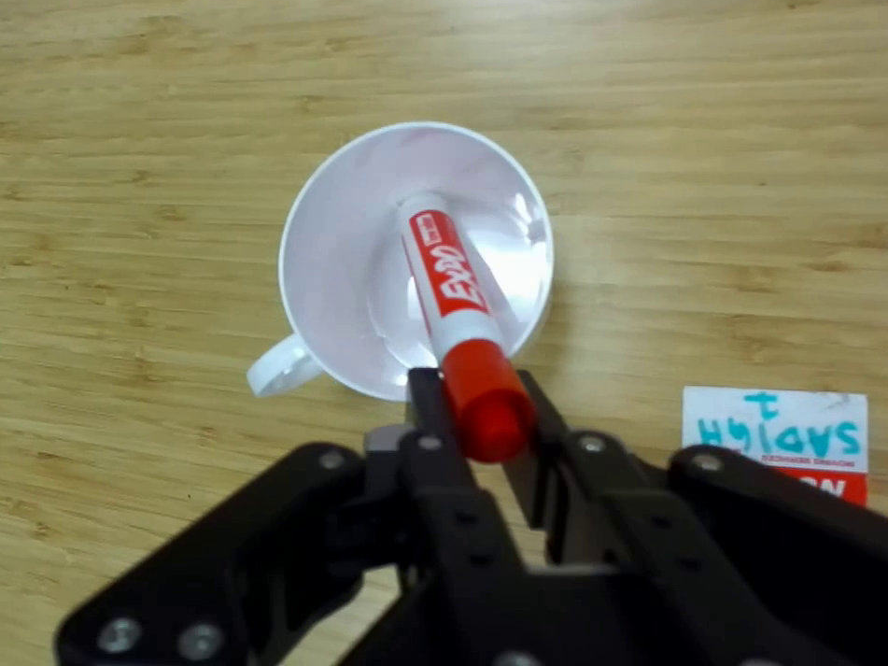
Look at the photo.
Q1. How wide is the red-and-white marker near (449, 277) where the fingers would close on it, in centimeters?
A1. ~1.7 centimeters.

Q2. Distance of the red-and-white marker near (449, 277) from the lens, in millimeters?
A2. ~186 millimeters.

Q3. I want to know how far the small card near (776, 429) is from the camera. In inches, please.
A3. ~8.8 inches.

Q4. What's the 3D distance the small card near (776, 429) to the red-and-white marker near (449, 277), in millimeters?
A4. ~128 millimeters.

